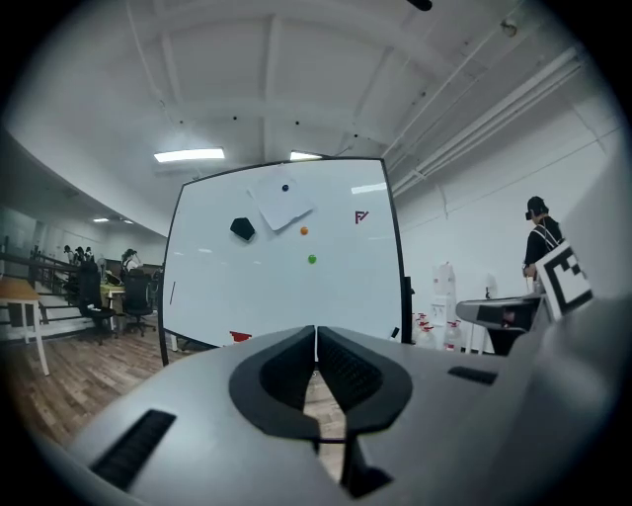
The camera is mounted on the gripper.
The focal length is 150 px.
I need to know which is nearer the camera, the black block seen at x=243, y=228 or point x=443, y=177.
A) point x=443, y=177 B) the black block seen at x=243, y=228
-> B) the black block seen at x=243, y=228
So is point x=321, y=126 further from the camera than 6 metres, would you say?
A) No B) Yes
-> A) No
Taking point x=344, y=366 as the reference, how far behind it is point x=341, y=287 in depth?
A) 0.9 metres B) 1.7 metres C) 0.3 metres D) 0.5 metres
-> D) 0.5 metres
